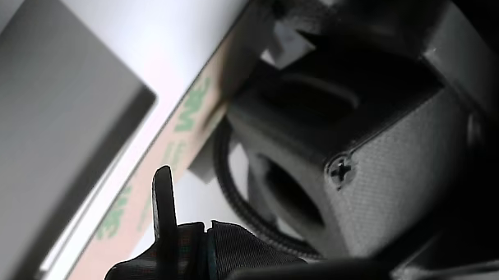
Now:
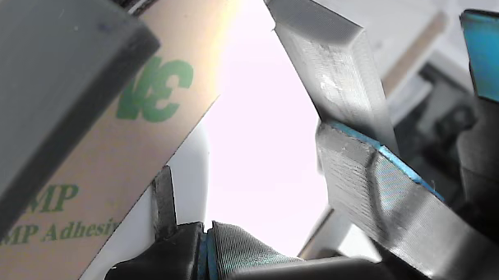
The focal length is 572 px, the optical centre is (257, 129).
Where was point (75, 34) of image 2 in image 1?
out of view
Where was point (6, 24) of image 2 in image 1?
out of view
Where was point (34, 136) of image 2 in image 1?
out of view
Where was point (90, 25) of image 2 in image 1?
out of view
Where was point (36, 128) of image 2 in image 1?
out of view
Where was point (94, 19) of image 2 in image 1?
out of view
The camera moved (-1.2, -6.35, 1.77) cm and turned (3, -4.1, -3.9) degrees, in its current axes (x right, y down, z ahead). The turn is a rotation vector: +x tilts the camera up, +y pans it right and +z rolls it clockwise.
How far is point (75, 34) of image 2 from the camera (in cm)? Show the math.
Match in image 1: out of view, so can't triangulate
Depth ≈ 6.9 cm
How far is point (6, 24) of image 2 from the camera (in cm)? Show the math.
Match in image 1: out of view, so can't triangulate
Depth ≈ 7.3 cm
